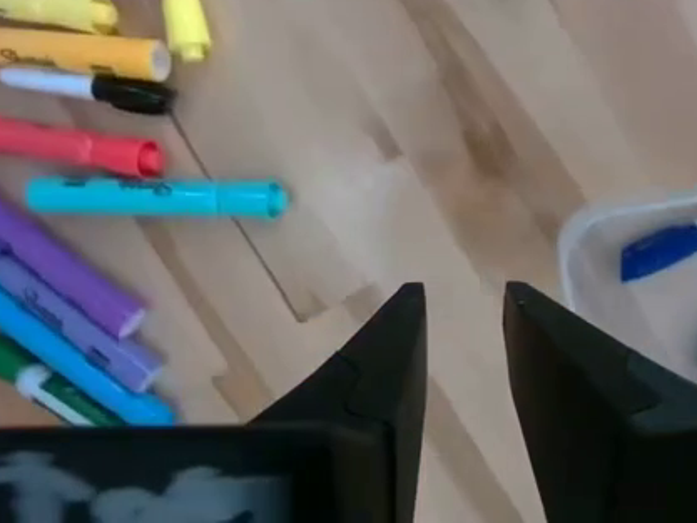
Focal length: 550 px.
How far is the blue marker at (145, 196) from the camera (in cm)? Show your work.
Physical span ≈ 12.4 cm
Edge pixels: (27, 194), (288, 200)
Span in pixels = √((288 − 27)² + (200 − 194)²) = 261 px
Depth = focal length × physical span / span in pixels = 550 × 12.4 / 261 = 26.1 cm
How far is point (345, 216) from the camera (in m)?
0.254
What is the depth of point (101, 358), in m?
0.260
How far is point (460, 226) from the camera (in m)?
0.250
